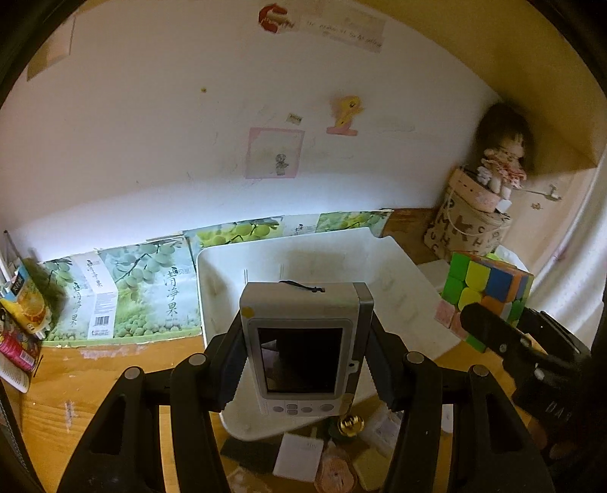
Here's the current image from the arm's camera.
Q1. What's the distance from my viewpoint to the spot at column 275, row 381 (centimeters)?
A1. The spot at column 275, row 381 sits about 10.4 centimeters away.

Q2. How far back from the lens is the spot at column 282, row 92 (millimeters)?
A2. It's roughly 229 millimeters from the lens.

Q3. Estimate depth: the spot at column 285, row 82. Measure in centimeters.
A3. Roughly 22.1 centimeters from the viewpoint.

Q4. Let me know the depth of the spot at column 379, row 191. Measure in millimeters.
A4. I'd say 393 millimeters.

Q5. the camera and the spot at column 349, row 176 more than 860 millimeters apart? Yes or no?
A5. no

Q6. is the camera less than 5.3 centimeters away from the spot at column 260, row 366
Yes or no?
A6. no

